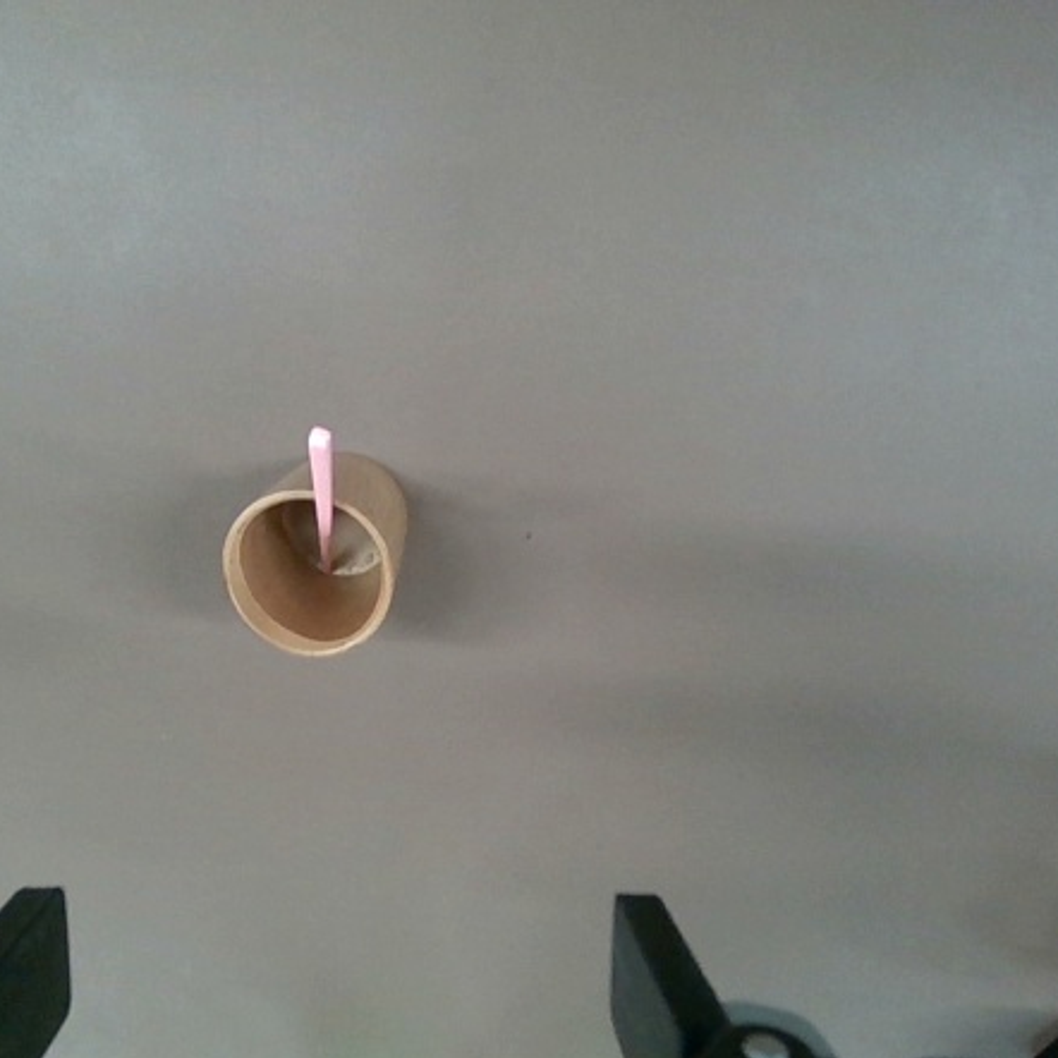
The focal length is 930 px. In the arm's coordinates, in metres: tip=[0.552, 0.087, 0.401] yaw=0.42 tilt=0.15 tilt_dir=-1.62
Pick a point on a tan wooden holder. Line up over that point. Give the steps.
Tan wooden holder: at (312, 611)
Spot straight below the gripper: (429, 514)
Error right in the picture ≈ -0.058 m
Error up in the picture ≈ -0.037 m
Picture right, in the arm's axes = (cos(yaw), sin(yaw)) = (cos(0.42), sin(0.42)) = (0.913, 0.408)
Picture up, in the arm's axes = (-sin(yaw), cos(yaw)) = (-0.408, 0.913)
Move = error right × picture right + error up × picture up = -0.058 × (0.913, 0.408) + (-0.037) × (-0.408, 0.913) = (-0.038, -0.057) m
New position = tip + move = (0.552, 0.087) + (-0.038, -0.057) = (0.514, 0.030) m
Length of the move = √((-0.038)² + (-0.057)²) = 0.069 m
Lined up already (within 0.02 m)? 0.069 ≥ 0.02, so no
